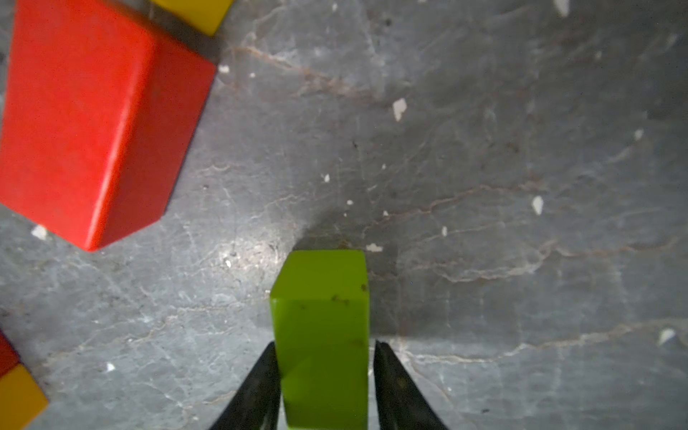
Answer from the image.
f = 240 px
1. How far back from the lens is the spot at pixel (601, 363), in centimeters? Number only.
10.3
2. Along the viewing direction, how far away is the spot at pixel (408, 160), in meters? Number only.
0.084
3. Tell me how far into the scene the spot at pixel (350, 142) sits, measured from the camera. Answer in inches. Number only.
3.3
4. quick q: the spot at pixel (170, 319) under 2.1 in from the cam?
No
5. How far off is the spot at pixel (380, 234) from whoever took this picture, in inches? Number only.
3.7
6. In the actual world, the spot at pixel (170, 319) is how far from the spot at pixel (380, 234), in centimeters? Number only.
10.4
